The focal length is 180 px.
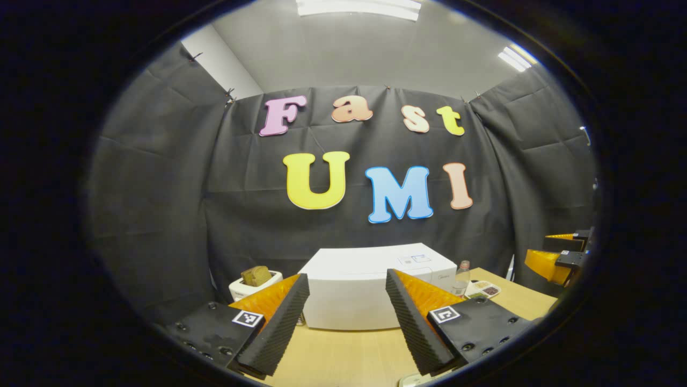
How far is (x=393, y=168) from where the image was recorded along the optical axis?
36.02 inches

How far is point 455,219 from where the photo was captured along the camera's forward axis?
2.722 ft

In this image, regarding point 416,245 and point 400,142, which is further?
point 400,142

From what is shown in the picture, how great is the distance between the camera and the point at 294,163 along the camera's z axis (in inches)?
35.26

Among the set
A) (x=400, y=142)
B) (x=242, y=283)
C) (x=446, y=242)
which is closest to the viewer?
(x=242, y=283)

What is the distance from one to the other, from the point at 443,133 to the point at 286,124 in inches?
41.19

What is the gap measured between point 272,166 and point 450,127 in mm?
1227

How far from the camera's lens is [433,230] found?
2.729 feet

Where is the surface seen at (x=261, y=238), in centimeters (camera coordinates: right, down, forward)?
(-43.5, 25.2, 80.0)

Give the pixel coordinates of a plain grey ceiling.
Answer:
[365, 48]

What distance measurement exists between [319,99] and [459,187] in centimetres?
115.9

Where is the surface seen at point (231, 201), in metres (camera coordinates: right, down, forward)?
(-0.626, 0.029, 0.795)

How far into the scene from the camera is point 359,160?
926 millimetres

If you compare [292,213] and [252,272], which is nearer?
[252,272]

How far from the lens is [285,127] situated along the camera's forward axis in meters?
0.95

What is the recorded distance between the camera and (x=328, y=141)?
94.9 cm

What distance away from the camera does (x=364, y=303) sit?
1.205ft

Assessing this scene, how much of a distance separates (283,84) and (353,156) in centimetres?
177.2
